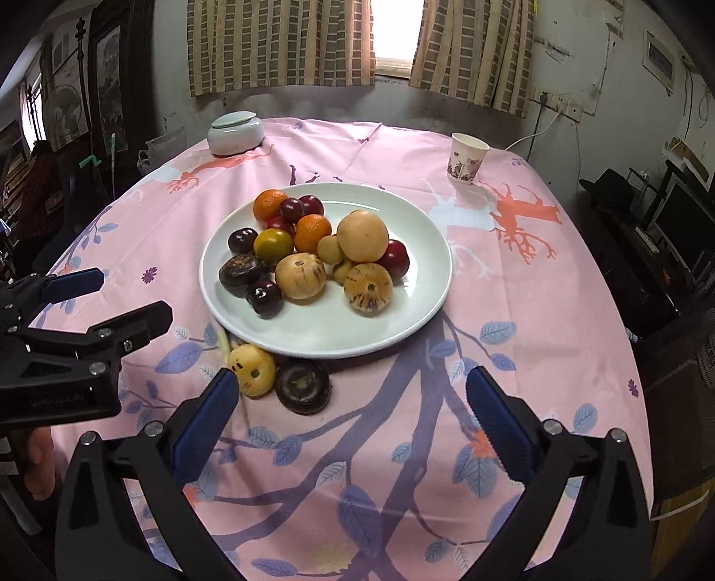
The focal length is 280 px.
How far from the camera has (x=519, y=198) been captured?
1.362 feet

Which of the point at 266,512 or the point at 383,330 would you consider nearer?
the point at 266,512

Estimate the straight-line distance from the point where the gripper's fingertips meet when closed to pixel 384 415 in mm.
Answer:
88

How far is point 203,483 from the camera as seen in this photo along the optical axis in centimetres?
14.0

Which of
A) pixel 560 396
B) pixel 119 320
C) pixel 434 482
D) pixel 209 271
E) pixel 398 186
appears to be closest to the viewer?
pixel 119 320

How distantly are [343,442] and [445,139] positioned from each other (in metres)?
0.715

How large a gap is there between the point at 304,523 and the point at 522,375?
215 mm

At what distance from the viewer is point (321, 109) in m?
1.039

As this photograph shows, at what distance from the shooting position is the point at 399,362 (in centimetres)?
22.2

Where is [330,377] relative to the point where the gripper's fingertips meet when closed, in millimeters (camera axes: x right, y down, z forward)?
(-19, 31, 83)

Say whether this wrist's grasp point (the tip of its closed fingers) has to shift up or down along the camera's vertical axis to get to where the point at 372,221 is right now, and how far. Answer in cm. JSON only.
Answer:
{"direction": "up", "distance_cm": 9.7}

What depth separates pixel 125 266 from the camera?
0.283 meters

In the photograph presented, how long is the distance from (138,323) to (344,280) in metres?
0.169

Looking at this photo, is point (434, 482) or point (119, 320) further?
point (434, 482)

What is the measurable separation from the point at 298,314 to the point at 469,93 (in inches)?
39.13

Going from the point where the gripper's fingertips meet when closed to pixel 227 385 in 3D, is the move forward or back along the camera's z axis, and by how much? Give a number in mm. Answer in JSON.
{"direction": "back", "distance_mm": 31}

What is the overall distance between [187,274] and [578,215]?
5.149 feet

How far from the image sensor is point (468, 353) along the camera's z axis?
228 millimetres

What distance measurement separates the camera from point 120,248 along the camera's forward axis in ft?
1.002

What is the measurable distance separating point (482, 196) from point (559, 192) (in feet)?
3.298

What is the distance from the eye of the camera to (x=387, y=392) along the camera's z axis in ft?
0.673

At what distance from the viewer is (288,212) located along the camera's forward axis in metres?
0.275

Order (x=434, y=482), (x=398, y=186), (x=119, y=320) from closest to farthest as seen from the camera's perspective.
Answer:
(x=119, y=320) < (x=434, y=482) < (x=398, y=186)

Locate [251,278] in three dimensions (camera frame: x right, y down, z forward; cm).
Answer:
(-9.3, -1.3, 23.9)

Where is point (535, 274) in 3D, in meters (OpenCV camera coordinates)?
(0.230, -0.023, 0.293)

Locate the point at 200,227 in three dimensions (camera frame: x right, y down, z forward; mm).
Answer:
(-217, -92, 339)

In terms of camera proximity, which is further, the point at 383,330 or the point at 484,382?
the point at 383,330
